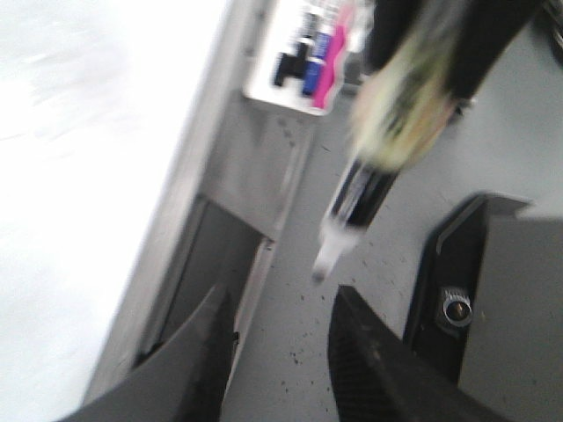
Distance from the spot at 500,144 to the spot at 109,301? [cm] About 103.7 cm, straight-line.
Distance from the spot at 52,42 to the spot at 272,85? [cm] About 24.1 cm, straight-line.
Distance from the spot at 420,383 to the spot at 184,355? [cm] About 4.1 cm, straight-line.
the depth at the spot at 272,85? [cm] Around 43.1 cm.
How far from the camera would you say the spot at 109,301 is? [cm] It's roughly 24.1 cm from the lens.
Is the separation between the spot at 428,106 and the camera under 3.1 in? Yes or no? No
